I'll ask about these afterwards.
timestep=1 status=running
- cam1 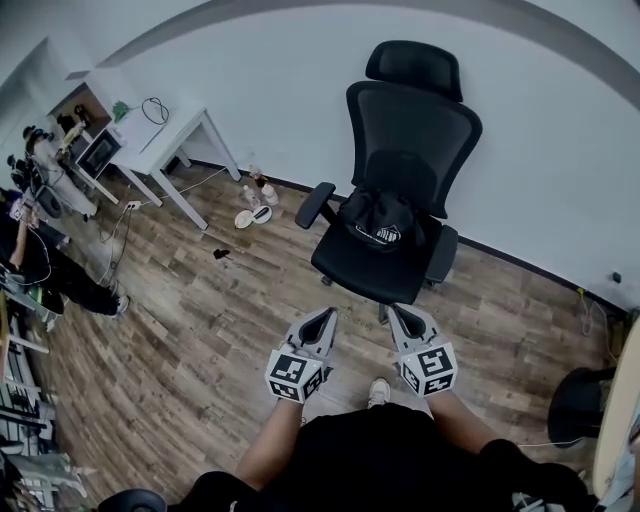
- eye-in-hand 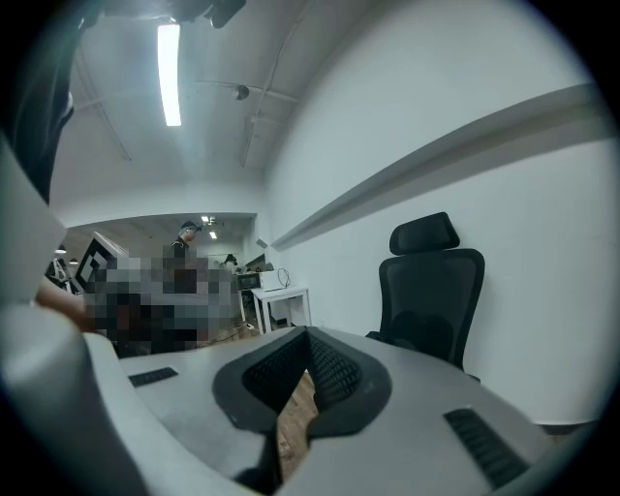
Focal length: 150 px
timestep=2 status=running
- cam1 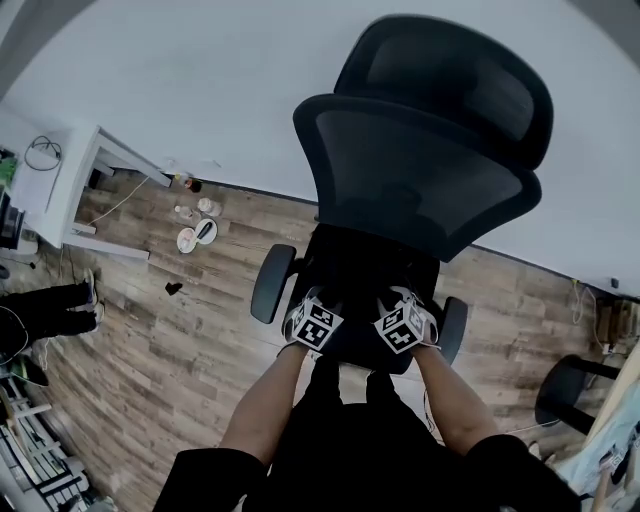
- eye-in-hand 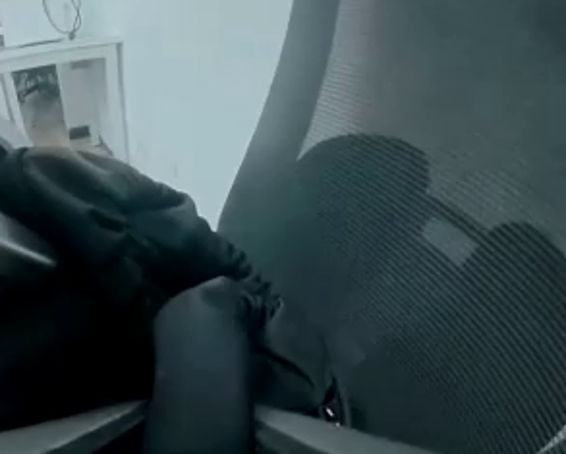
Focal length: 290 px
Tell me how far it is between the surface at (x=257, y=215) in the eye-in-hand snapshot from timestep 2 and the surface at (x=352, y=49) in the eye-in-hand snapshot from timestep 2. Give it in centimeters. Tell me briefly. I get 20.1 cm.
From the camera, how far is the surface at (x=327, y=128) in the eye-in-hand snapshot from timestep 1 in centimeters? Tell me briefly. That's 99.0 cm.
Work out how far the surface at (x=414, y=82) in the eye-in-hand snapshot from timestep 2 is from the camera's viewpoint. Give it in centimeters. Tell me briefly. Its depth is about 24.0 cm.
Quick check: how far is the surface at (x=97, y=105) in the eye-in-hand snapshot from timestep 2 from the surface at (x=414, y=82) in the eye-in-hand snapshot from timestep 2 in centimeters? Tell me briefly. About 202.6 cm, straight-line.
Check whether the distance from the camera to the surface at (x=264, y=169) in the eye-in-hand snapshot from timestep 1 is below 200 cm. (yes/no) No
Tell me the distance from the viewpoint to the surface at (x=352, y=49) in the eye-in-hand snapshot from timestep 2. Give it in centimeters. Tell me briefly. That's 28.1 cm.
